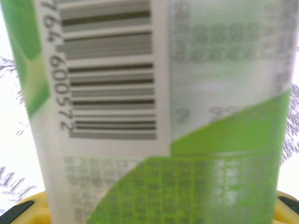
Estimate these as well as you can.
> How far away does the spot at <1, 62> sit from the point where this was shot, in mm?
90 mm, roughly.
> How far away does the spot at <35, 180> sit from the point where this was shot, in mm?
Around 107 mm.
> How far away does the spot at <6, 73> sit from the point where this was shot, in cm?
Estimated at 9 cm.
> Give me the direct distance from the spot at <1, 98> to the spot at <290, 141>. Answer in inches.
Best guess: 7 in.
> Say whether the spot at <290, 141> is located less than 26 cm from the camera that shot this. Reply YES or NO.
YES
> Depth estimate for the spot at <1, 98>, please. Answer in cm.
It's about 9 cm away.
